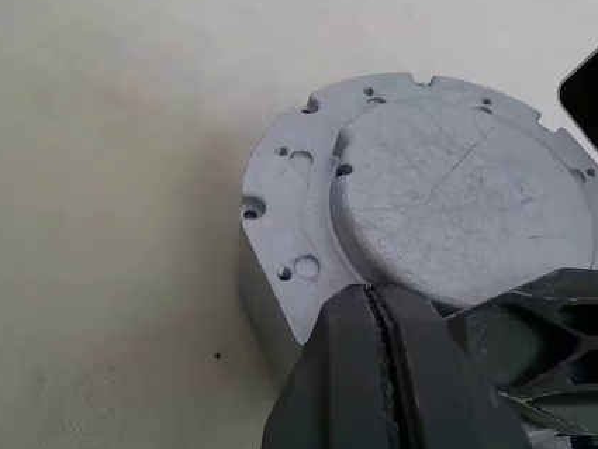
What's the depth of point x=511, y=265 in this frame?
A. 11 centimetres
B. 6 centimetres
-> A.
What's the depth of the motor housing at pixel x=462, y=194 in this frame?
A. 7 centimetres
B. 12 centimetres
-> B.
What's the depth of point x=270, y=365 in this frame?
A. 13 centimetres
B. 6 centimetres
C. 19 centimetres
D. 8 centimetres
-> A.
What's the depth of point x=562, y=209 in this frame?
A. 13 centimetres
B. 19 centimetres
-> A.
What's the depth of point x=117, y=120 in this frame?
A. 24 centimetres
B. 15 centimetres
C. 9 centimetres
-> B.
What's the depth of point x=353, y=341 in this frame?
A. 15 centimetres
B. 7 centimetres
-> B.
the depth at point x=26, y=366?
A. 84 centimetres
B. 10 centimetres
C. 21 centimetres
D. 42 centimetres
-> B.
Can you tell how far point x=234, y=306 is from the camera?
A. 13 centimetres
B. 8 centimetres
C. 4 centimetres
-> A.
